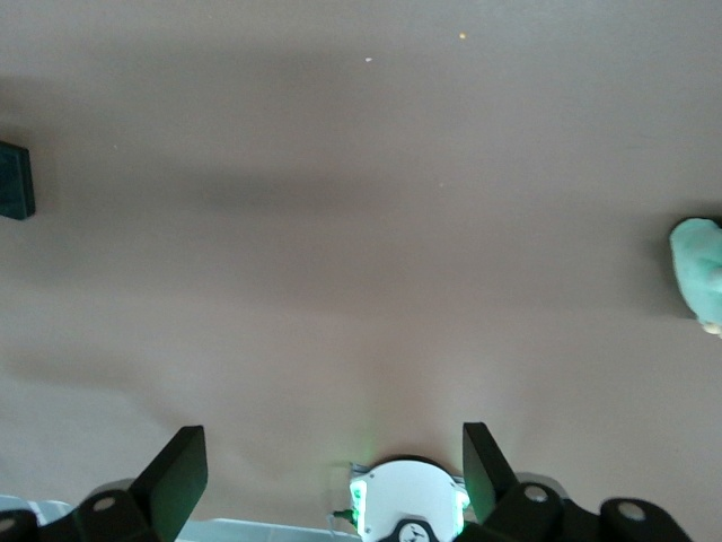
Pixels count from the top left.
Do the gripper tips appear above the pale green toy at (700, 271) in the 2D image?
no
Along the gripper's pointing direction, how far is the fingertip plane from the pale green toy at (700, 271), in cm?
23.6
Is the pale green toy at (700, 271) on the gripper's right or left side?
right
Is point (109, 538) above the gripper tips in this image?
no
